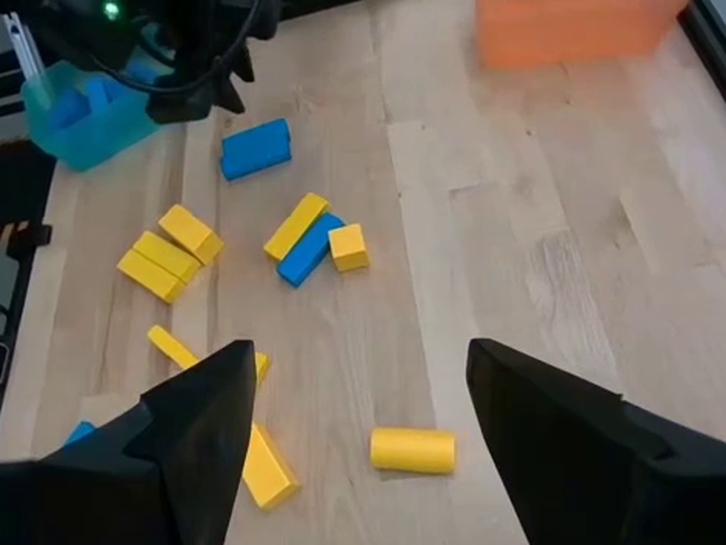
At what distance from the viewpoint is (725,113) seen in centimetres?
47.6

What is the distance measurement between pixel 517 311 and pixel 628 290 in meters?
0.087

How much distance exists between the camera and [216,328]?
45.9cm

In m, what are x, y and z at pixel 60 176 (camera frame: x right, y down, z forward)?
(-0.376, -0.120, 0.586)

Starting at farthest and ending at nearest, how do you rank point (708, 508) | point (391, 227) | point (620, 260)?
point (391, 227) → point (620, 260) → point (708, 508)

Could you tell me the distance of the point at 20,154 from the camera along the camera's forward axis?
6.014 feet

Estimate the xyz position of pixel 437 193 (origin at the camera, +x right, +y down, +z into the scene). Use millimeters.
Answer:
(70, -76, 487)

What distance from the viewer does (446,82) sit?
546 millimetres

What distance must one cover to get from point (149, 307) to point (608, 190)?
1.453ft

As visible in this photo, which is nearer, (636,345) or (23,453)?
(636,345)

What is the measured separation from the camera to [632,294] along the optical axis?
16.36 inches

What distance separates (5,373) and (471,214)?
48.4 cm

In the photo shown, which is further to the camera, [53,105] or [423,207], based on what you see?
[53,105]

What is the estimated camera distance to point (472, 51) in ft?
1.839

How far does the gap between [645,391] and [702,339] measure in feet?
0.198

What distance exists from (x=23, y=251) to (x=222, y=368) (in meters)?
0.584

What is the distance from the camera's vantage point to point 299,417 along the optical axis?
41.2 cm

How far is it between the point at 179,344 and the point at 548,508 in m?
0.404

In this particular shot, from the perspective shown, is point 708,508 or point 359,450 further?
point 359,450

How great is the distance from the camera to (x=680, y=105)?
487 millimetres

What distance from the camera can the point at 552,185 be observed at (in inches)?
18.53

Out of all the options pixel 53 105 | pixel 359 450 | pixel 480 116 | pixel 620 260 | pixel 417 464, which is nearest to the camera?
pixel 417 464

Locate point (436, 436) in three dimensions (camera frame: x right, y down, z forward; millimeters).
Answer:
(52, 119, 367)
